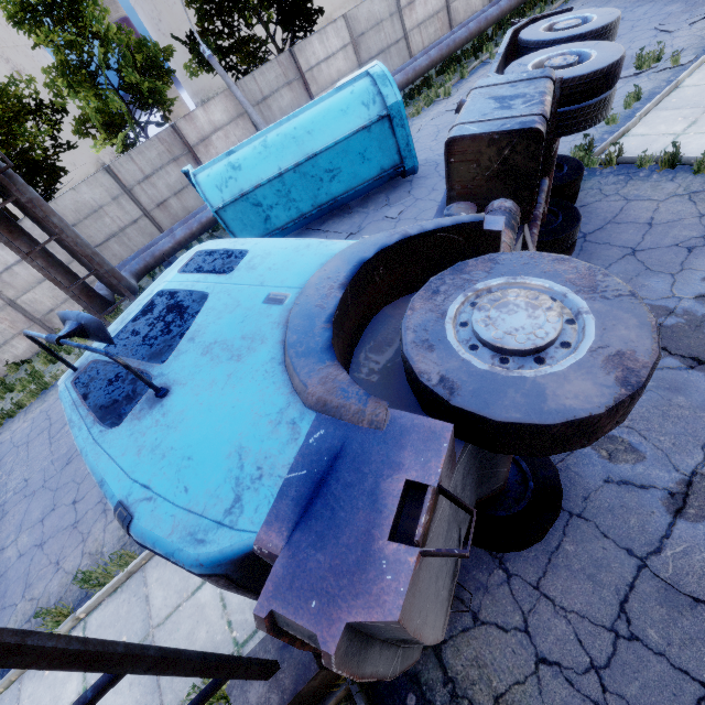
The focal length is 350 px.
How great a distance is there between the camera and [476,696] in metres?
3.00

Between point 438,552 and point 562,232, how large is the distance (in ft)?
18.4

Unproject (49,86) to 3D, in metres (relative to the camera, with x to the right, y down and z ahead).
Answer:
(-13.43, -11.77, 15.60)

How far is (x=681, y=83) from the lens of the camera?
310 inches

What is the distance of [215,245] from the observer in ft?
10.7

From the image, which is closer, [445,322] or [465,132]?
[445,322]

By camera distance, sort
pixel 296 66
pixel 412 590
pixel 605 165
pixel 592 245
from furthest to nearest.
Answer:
pixel 296 66 → pixel 605 165 → pixel 592 245 → pixel 412 590

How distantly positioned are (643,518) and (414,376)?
3144mm

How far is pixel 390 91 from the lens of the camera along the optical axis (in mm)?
8477

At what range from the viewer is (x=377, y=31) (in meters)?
15.9

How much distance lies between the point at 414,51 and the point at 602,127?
13.5 meters

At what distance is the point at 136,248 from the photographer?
46.9ft

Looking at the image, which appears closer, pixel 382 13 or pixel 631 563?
pixel 631 563

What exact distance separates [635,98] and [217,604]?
41.6ft

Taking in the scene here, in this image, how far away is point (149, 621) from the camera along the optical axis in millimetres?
4656

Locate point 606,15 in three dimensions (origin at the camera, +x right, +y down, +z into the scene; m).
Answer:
(3.46, -4.59, 4.81)

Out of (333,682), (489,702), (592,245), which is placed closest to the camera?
(489,702)

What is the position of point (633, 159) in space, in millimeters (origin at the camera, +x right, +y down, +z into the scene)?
(5315, -3651, 6656)

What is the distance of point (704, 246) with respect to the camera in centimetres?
494

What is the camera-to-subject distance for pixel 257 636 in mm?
4008

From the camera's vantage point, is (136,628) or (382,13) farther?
(382,13)

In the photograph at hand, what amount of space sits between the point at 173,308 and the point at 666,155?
8.27m

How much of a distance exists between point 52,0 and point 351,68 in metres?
12.0
